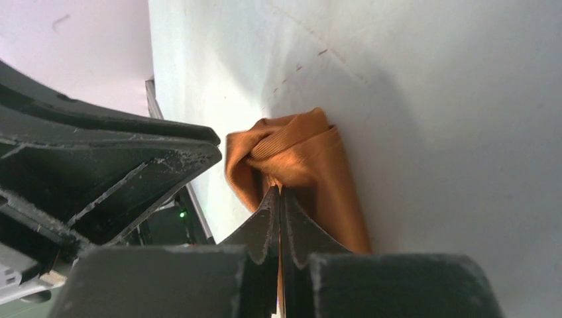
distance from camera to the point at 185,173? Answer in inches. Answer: 6.2
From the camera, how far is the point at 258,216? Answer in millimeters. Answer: 102
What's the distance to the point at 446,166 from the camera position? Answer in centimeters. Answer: 8.7
